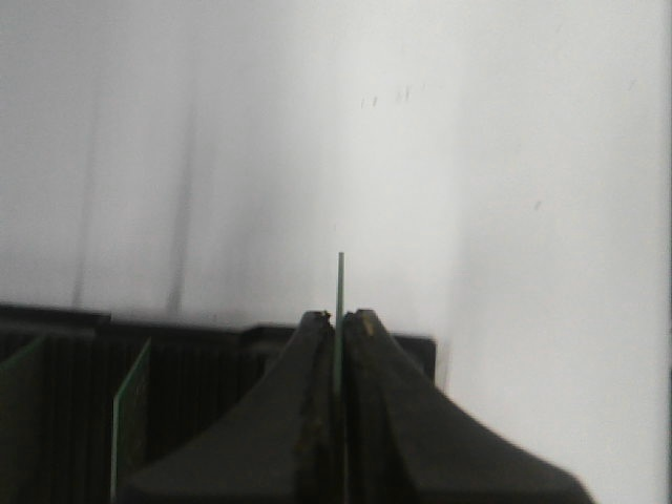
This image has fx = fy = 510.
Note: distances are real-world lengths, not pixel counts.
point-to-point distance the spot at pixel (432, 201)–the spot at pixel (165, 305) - 15 cm
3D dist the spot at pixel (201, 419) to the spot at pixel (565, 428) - 17 cm
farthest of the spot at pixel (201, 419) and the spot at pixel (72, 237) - The spot at pixel (72, 237)
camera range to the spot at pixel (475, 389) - 25 cm
